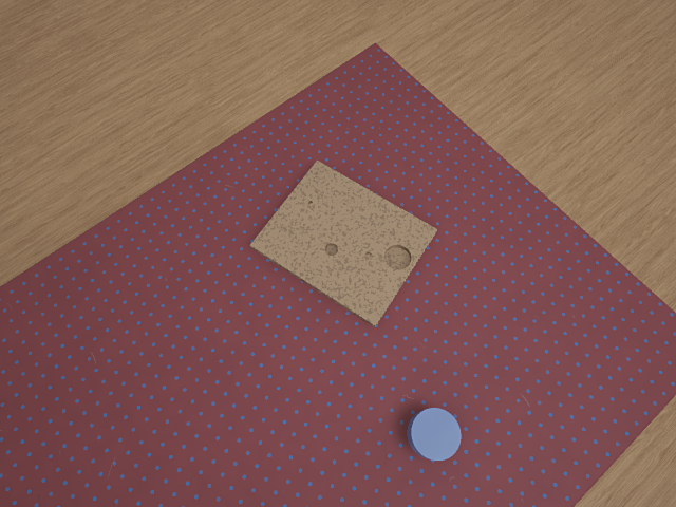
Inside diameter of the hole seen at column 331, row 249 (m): 0.016
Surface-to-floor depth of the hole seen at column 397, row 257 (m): 0.009
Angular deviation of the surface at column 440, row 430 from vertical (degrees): 90
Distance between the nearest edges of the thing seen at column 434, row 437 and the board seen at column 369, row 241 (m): 0.105
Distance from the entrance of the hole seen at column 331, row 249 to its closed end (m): 0.007
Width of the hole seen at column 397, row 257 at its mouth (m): 0.033
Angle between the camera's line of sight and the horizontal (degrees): 69
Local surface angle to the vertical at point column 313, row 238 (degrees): 90
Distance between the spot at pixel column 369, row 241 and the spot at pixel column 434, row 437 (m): 0.237
